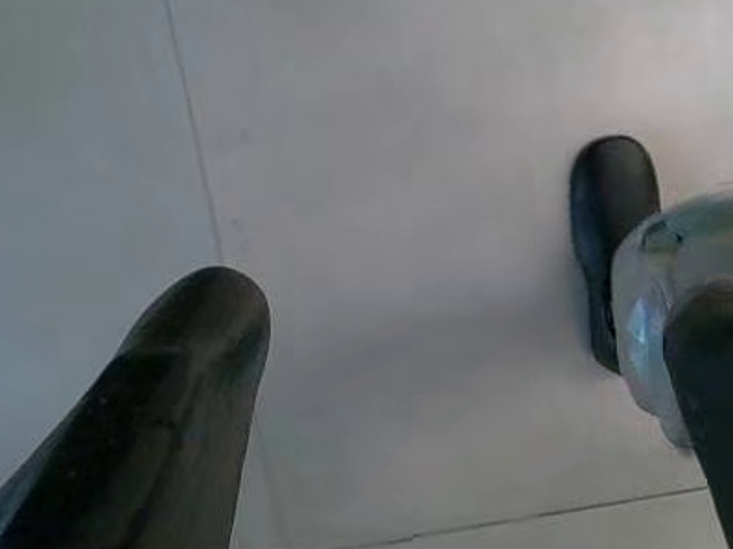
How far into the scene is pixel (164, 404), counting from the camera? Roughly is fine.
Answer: Roughly 71 millimetres.
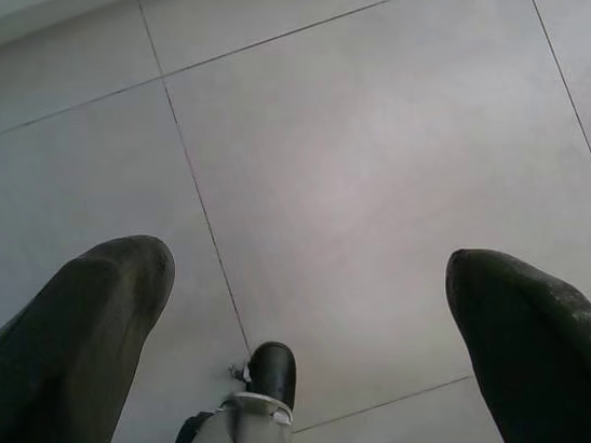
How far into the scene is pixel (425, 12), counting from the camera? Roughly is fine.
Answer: Roughly 651 millimetres.
